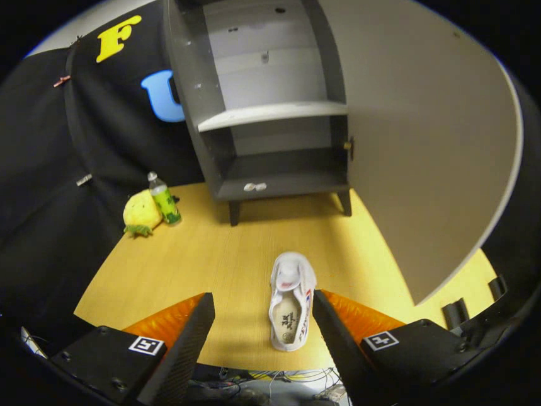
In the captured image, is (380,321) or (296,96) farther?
(296,96)

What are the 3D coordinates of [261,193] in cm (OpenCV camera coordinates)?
(-2.3, -2.7, 50.0)

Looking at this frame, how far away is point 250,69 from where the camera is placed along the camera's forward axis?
1.721 feet

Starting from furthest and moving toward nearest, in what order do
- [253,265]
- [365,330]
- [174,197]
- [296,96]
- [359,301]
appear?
[174,197]
[296,96]
[253,265]
[359,301]
[365,330]

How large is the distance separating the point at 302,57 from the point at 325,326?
73.0 cm

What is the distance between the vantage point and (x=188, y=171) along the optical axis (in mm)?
825

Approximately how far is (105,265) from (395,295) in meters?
0.827

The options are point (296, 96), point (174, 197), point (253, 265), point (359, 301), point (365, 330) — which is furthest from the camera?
point (174, 197)

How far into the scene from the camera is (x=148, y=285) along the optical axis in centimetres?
42.7

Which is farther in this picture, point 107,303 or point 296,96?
point 296,96

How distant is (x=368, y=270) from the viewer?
398mm

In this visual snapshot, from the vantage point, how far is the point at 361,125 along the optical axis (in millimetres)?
331

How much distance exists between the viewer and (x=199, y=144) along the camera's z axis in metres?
0.424

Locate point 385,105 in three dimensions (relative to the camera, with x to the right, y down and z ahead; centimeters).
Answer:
(16.3, -15.9, 22.9)

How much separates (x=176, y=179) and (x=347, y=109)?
2.483 ft

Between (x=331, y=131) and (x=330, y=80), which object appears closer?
(x=330, y=80)

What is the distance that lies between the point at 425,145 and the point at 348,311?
0.205 metres

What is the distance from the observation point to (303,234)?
0.524m

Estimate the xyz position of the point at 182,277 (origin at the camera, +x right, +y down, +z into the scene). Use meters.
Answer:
(-0.218, 0.209, 0.447)

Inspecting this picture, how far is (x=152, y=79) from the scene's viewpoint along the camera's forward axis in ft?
1.818

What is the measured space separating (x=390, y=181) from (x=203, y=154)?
384mm

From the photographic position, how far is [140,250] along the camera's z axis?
0.546 metres

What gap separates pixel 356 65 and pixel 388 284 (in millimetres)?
489
